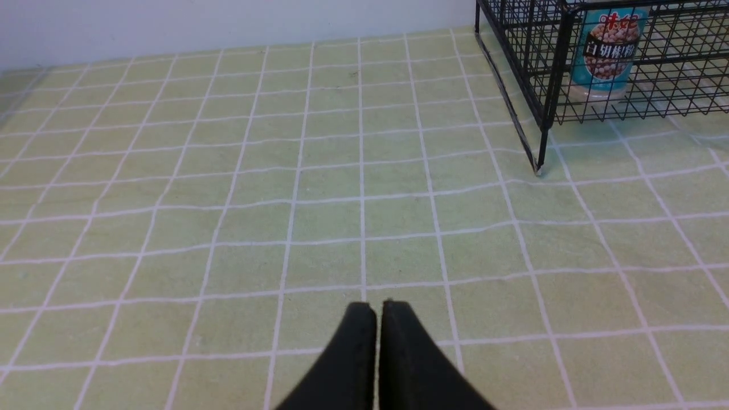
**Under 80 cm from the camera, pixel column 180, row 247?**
Yes.

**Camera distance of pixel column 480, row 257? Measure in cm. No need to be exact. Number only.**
31

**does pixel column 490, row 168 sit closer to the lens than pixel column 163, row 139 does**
Yes.

